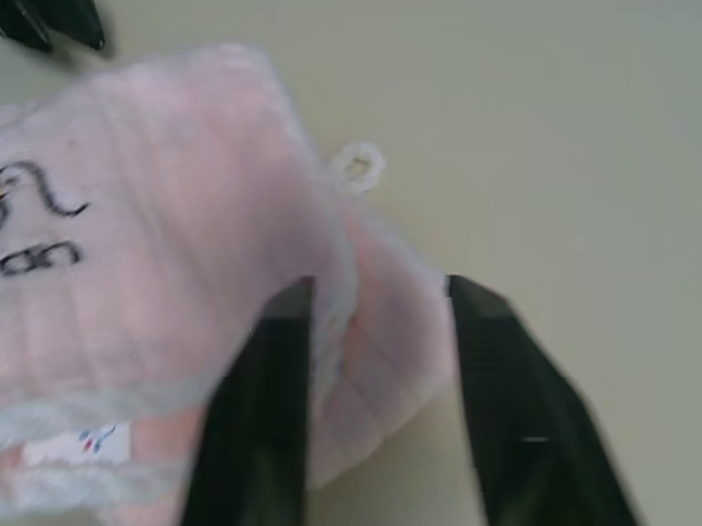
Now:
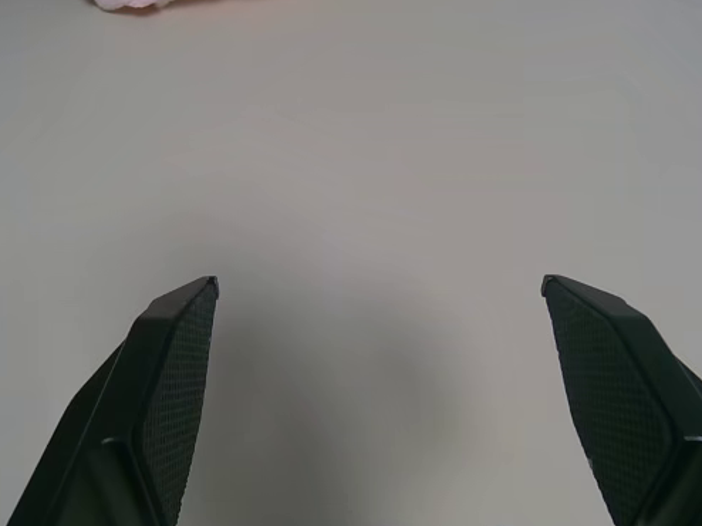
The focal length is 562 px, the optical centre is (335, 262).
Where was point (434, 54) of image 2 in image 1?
out of view
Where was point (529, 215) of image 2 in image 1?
[547, 196]
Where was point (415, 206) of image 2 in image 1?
[422, 170]
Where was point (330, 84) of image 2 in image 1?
[354, 18]
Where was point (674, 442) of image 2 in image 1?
on the gripper
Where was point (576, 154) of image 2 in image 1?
[615, 132]
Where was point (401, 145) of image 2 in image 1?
[420, 98]
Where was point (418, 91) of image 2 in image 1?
[451, 38]
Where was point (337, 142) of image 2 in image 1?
[350, 87]
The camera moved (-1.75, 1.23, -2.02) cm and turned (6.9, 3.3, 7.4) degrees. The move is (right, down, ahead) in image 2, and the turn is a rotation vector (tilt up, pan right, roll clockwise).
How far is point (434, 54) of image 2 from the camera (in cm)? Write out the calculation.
Match in image 1: out of view, so can't triangulate
Estimated depth ≈ 31.8 cm
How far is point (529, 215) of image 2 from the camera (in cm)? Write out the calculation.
Match in image 1: (547, 196)
Lens distortion: small
With the camera's turn undone = (547, 196) rotated by (-6.9, -3.3, -7.4) degrees = (503, 241)
Shift in x = 503 − 529 = -26 px
Pixels from centre = 503 − 335 = 168 px
Depth = (focal length × move right − pixels from centre × move ahead) / shift = (562 × (-1.75) − 168 × (-2.02)) / (-26) = (-983.5 − (-339.36)) / (-26) = -644.14 / (-26) = 24.8 cm
